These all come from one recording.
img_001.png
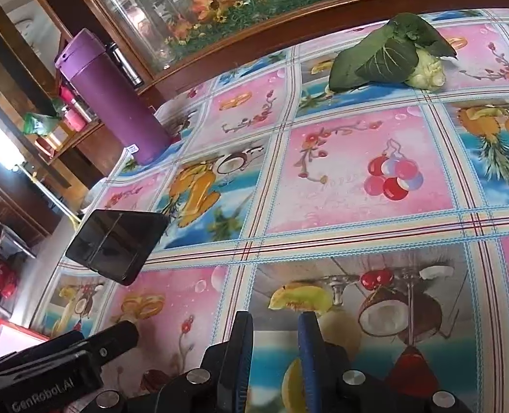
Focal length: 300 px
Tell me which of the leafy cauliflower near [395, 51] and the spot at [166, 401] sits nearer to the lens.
The spot at [166, 401] is in front.
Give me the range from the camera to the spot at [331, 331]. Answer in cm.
Depth: 13.4 cm.
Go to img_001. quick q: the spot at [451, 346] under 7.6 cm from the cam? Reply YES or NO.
NO
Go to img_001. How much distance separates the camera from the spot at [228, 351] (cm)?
Roughly 8.7 cm from the viewpoint.
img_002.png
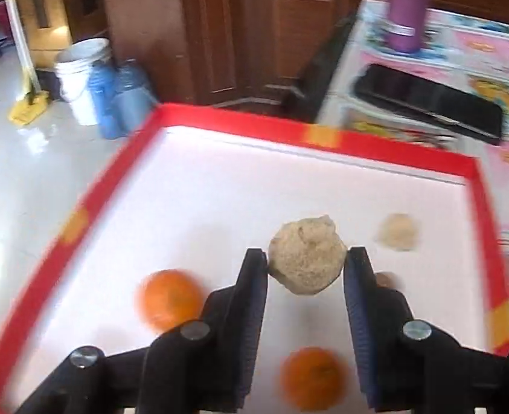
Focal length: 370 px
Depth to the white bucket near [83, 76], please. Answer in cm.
Its depth is about 151.5 cm.
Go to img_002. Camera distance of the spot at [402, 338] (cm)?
The camera is 7.5 cm from the spot at [402, 338].
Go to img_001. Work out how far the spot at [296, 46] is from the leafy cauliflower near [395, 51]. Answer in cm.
~20.0 cm
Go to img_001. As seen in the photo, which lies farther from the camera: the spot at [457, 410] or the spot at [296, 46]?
The spot at [296, 46], by depth.
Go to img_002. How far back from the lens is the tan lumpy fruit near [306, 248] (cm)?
It's 12.0 cm away.
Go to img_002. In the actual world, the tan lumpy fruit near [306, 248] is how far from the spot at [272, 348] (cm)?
I'd say 9.0 cm.
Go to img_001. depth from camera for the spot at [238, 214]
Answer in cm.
Depth: 23.1 cm.
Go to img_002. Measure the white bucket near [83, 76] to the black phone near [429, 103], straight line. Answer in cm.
My estimate is 160.9 cm.
